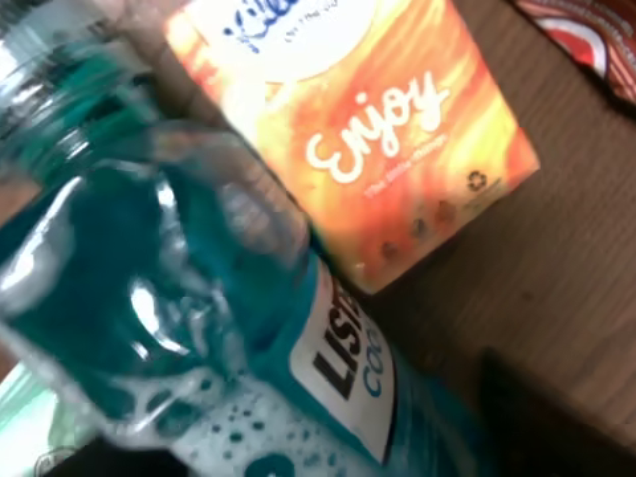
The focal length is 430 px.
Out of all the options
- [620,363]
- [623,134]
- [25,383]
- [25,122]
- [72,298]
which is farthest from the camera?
[620,363]

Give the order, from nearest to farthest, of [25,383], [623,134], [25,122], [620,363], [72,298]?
[72,298] → [25,122] → [25,383] → [623,134] → [620,363]

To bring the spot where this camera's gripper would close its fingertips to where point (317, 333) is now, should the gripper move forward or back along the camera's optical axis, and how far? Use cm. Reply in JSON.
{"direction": "back", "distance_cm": 2.1}

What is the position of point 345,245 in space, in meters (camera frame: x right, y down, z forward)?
(0.006, 0.002, 0.099)

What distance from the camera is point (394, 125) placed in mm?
95

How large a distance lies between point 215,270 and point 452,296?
93mm

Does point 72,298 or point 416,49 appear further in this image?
point 416,49

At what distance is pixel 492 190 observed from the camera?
10.0 centimetres

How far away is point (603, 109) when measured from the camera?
12.3cm

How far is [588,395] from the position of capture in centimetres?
15.2

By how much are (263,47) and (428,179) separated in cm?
4.6

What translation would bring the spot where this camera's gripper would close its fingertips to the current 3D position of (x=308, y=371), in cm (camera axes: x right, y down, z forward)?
(-0.3, -1.3, -2.5)

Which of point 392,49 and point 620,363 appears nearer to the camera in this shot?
point 392,49

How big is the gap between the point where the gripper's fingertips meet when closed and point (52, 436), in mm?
70

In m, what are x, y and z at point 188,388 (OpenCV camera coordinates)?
(-0.019, 0.022, 0.063)

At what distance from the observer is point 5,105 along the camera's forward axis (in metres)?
0.081

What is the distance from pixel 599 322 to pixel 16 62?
176mm

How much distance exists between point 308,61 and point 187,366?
6.5 centimetres

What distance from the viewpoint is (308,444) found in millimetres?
67

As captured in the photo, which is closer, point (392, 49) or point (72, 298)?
point (72, 298)

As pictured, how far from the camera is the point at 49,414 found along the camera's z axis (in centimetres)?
10.7

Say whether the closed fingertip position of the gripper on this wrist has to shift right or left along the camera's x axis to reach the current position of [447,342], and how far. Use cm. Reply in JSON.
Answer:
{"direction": "right", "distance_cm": 4.0}

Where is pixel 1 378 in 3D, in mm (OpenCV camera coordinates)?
(-90, 40, 123)

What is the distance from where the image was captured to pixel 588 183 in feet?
0.422

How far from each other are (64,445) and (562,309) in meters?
0.150

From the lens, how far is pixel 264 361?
66mm

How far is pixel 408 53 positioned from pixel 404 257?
46 mm
